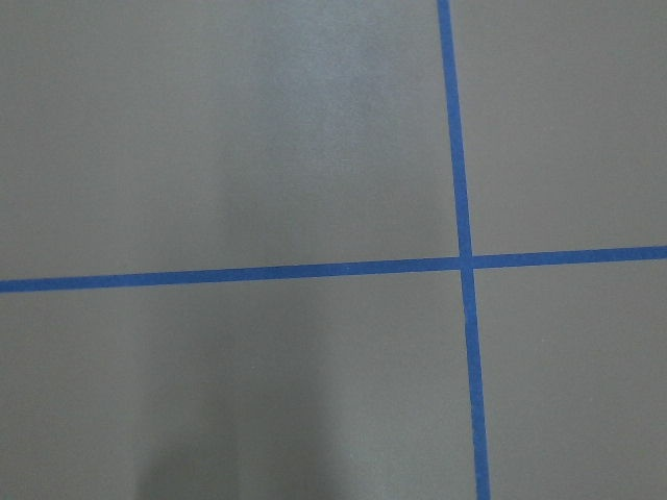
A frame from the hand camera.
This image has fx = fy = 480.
Q1. Distance from point (419,480) to point (357,427) (inches)?
A1. 2.4 in

Q2. Please compute the straight-line distance between point (26,203) and point (644,344). (Unit: inches)
A2. 19.9 in

Q3. How far away from the viewer does point (357,427) sit (inches)?
A3. 14.5 in

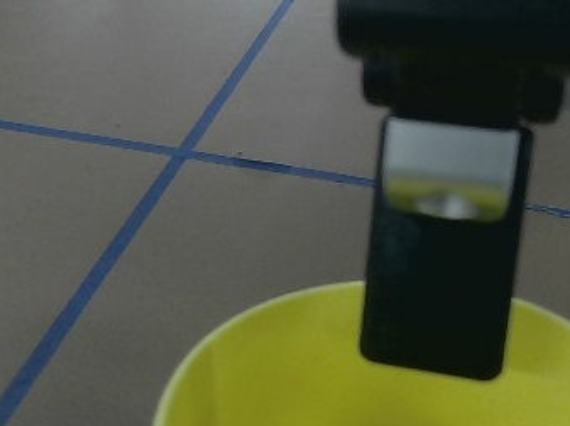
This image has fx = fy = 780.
Q4. Distance from point (83,46) to point (401,186) (inches)?
A4. 24.4 in

Q5. Please compute the straight-line distance between point (293,218) and point (372,345). (Unit: inches)
A5. 14.6 in

Q6. How far away from the viewer does point (401,186) sit (inches)?
A6. 4.3 in

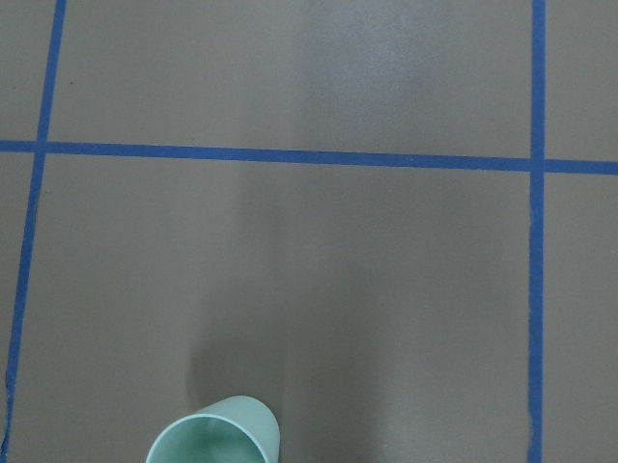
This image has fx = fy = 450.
Q7. Distance from point (585,327) to point (364,432) (inches)?
A7. 7.1 in

Q8. Please compute the straight-line distance between point (433,413) and point (303,382). (Unit: inches)
A8. 3.9 in

Q9. How far away from the viewer does point (303,382) sit (inches)?
A9. 13.3 in

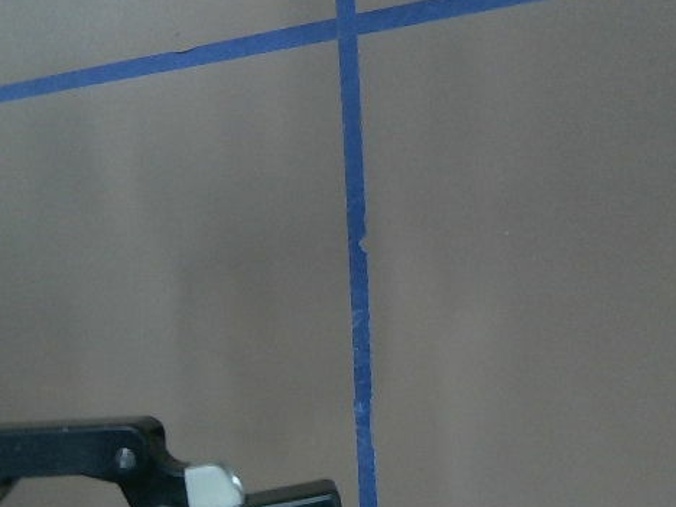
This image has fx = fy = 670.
Q10. Distance from point (314,296) to point (77,165) (inches)?
A10. 6.8 in

Q11. Please compute the straight-line distance between point (187,412) and point (366,285). (Unit: inches)
A11. 5.3 in

Q12. How far away from the viewer does point (262,504) sit (inches)?
A12. 6.6 in

